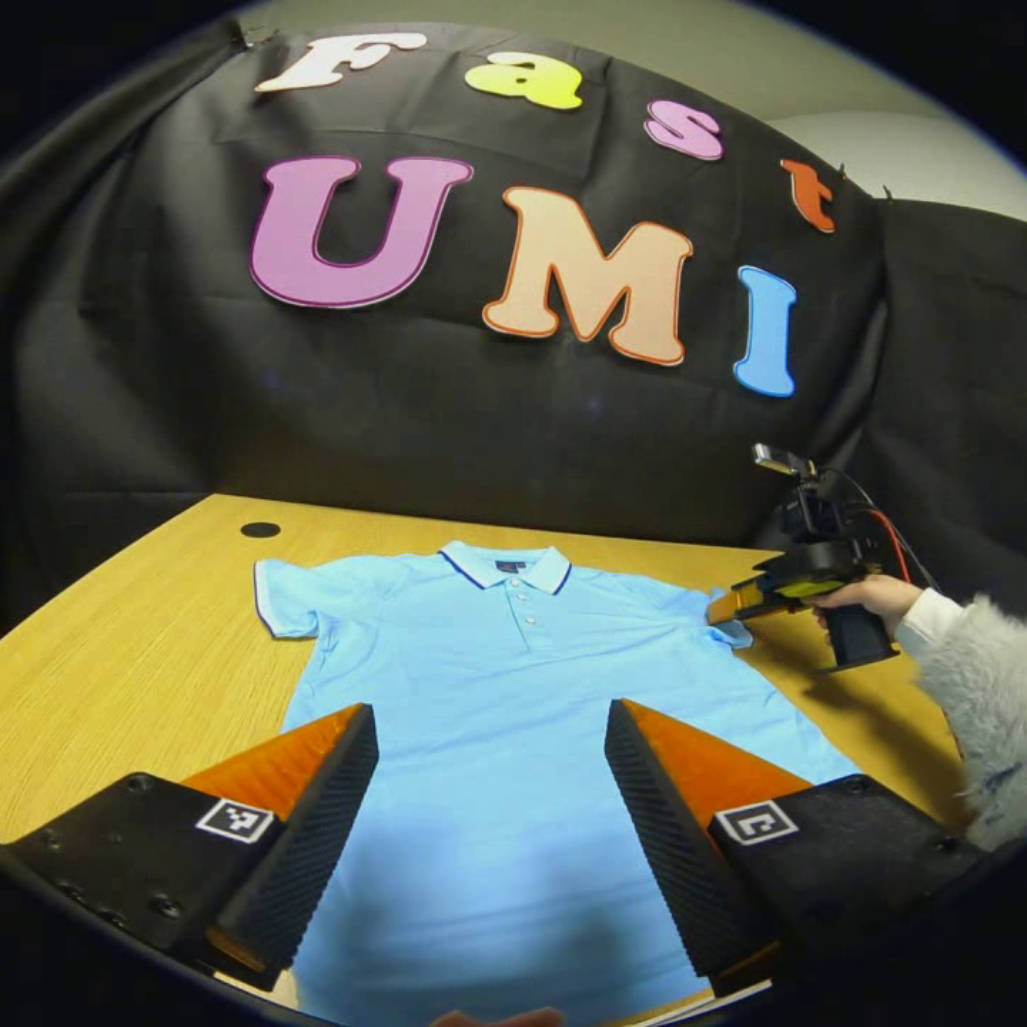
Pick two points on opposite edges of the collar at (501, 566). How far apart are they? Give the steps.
True size ~ 13.3 cm
Opposite edges: (453, 563), (569, 572)
Size in pixels = sqrt((569 - 453)**2 + (572 - 563)**2) = 116 px
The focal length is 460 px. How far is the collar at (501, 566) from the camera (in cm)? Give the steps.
Depth = focal length * true size / size in pixels = 460 * 13.3 / 116 = 52.7 cm
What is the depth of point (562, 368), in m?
0.614
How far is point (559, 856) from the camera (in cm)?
15.8
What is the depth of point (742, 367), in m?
0.645
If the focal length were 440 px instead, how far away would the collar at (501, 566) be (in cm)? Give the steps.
Depth = focal length * true size / size in pixels = 440 * 13.3 / 116 = 50.4 cm
